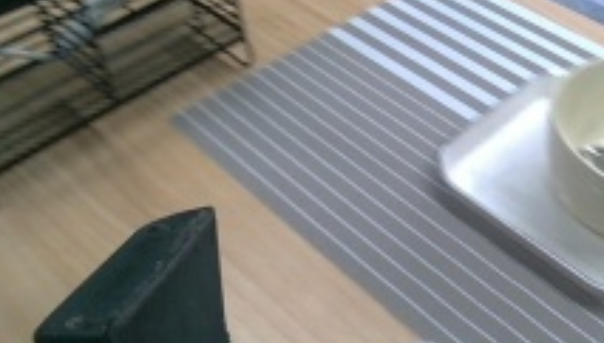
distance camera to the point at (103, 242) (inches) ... 14.6
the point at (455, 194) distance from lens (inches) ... 14.7
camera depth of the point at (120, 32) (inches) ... 20.1
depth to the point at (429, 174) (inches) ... 15.4
